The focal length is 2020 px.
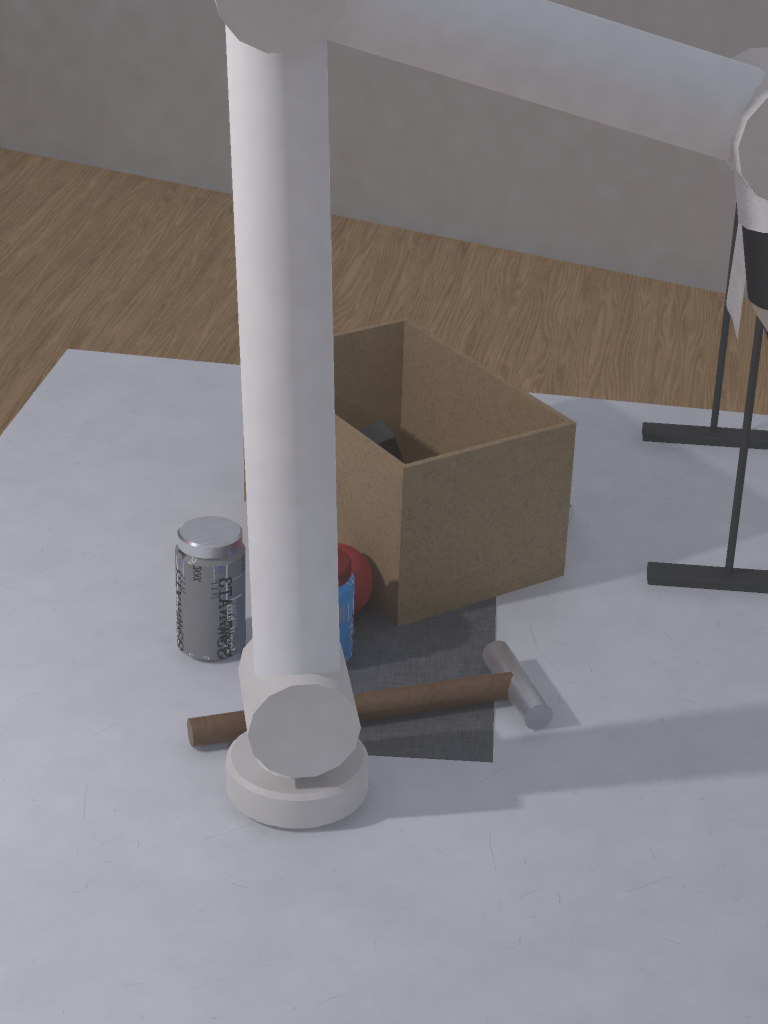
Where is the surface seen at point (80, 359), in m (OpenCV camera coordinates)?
(-0.371, -0.186, 2.464)

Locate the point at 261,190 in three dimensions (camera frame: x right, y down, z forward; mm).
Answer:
(-86, -225, 1410)

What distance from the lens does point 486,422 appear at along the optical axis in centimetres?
206.8

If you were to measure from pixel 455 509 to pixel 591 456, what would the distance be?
0.404 m

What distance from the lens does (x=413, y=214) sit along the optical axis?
189.57 inches

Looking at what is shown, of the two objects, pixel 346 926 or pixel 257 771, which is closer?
pixel 346 926

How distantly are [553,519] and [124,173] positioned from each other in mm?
3383

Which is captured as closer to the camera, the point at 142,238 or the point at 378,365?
the point at 378,365

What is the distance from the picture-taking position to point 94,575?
2.000 m

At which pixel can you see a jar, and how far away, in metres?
(210, 588), 1.822 metres

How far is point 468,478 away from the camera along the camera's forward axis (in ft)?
6.225

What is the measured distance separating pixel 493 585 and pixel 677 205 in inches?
105.86

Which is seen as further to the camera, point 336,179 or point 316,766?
point 336,179

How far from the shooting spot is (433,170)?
4741 millimetres

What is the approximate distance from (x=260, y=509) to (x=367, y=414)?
2.162 feet

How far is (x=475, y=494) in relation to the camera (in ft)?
6.270

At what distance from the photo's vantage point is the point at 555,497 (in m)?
1.972

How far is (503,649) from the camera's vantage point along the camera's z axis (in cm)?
184.7
